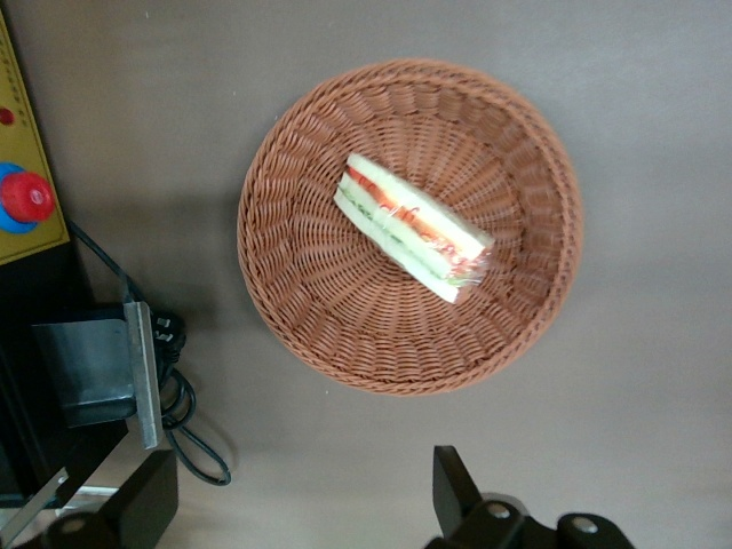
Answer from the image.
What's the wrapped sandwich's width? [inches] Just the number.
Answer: 2.2
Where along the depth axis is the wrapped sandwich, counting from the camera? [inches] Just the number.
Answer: 12.2
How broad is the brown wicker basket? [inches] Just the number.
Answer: 11.4
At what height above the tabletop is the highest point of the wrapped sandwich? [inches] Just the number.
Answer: 5.2
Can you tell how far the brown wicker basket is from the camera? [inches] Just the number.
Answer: 15.3
